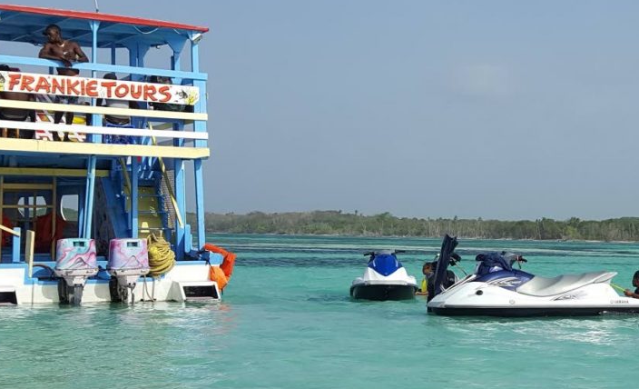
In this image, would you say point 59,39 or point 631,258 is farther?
point 631,258

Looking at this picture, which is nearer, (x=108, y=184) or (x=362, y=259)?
(x=108, y=184)

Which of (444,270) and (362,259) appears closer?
(444,270)

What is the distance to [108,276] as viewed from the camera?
19084 millimetres

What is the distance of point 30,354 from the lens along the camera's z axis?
13163 mm

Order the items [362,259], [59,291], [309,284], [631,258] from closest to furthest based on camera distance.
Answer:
[59,291], [309,284], [362,259], [631,258]

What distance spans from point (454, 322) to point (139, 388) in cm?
840

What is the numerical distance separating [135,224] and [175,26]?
13.8ft

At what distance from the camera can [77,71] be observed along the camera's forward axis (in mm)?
19238

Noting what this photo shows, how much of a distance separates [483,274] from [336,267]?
24614mm

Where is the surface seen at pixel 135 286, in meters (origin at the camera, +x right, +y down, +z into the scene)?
(-3.55, 1.78, 18.83)

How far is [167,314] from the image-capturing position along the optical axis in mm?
18018

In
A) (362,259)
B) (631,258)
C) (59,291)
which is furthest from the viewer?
(631,258)

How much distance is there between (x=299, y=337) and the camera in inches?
626

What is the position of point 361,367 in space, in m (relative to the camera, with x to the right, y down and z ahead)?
(0.57, 2.32, 12.93)

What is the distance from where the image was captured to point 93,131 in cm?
1856

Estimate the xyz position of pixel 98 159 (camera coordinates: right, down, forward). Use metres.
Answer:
(-4.79, -0.76, 21.15)

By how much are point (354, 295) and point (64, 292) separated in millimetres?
7467

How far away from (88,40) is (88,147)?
4.14 metres

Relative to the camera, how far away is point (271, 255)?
5595 centimetres

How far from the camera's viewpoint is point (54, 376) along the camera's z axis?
11604mm

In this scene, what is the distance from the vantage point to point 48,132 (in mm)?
18746

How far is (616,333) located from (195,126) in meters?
9.16
